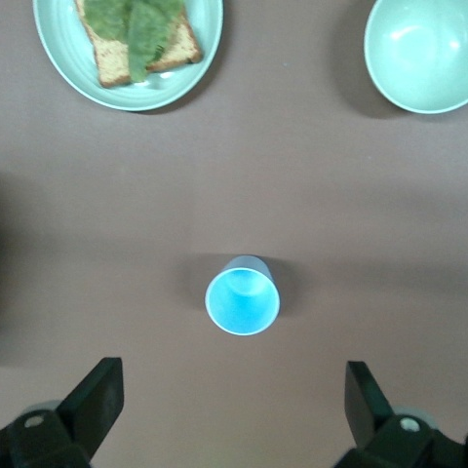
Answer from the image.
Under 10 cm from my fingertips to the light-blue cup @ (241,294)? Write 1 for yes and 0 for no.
0
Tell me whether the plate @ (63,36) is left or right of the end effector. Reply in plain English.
It's left for the plate @ (63,36).
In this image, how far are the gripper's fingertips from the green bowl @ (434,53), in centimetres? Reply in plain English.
I estimate 40.4 cm.
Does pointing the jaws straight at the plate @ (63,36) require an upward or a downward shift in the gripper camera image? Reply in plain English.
Nudge it up.
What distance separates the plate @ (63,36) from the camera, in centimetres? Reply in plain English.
Somewhere near 41.0 cm.
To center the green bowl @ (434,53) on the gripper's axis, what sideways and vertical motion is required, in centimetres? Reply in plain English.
The in-plane displacement from the gripper axis to the green bowl @ (434,53) amounts to 19.8 cm to the right and 23.9 cm up.
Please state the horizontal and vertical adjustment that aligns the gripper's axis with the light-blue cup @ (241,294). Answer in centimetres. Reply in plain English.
Shift 1.2 cm to the left and 3.8 cm down.
